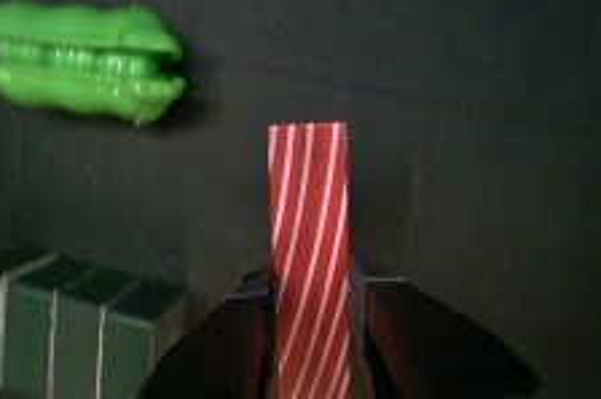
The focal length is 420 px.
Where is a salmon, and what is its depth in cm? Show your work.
Pixel: (309, 263)
Edges: (271, 270), (346, 268)
Apparent size = √((346 - 271)² + (270 - 268)²) = 75 px
True size ≈ 2.3 cm
Distance = focal length · true size / apparent size = 420 · 2.3 / 75 = 12.9 cm
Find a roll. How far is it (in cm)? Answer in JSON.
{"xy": [57, 328], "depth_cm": 17.0}
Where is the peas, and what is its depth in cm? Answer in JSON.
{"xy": [73, 60], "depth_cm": 17.0}
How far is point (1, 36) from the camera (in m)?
0.171
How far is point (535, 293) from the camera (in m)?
0.178
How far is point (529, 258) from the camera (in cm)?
17.7
